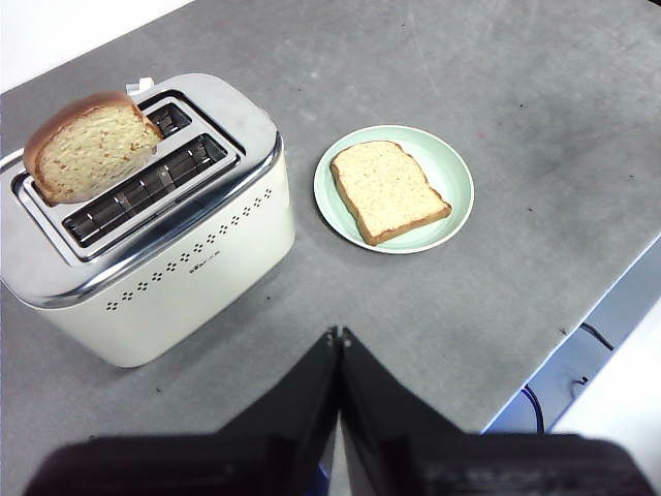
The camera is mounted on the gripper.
* **point (260,327) range from camera:** 52.9 cm
* **point (63,245) to point (0,255) straight line:** 4.8 cm
* **range to point (420,280):** 55.7 cm
* **viewer distance to point (63,245):** 36.6 cm
* **point (205,432) z-depth:** 47.3 cm
* **point (221,424) minus point (0,255) depth:** 11.5 cm
* **distance between point (221,424) and point (420,280):** 27.0 cm
